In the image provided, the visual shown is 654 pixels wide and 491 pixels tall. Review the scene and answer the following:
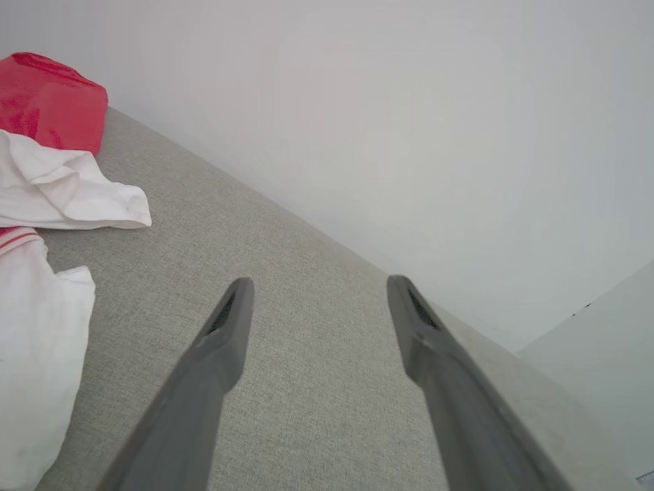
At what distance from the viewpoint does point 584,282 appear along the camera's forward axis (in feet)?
2.33

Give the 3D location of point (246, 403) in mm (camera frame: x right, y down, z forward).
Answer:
(-53, 104, 220)

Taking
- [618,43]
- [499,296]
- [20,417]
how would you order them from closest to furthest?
[20,417], [618,43], [499,296]

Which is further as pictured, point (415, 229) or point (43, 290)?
point (415, 229)

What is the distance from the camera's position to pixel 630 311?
32.63 inches

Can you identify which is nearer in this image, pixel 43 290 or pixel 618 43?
pixel 43 290

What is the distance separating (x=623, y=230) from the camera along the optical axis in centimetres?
64.3

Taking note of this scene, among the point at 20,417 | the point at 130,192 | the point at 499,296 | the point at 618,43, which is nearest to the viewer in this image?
the point at 20,417

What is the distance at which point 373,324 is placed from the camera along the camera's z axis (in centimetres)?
35.6

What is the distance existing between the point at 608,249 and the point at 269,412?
760 millimetres

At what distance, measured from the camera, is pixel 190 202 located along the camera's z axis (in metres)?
0.34

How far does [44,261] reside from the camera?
19.8 centimetres

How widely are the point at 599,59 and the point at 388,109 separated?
1.082ft

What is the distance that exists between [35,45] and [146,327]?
0.57 m

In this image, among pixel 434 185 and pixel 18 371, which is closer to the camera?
pixel 18 371

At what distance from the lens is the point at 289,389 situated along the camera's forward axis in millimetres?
244

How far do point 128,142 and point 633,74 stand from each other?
0.74 m

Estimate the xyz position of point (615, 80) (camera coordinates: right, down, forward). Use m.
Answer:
(0.456, -0.261, 0.503)

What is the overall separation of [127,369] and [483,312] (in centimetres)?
73.4

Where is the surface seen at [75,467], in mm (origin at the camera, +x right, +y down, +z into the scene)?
(-122, 108, 156)

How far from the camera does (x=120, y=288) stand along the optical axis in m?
0.23

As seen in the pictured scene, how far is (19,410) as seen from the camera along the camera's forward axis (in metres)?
0.15

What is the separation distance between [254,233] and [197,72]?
0.32 m
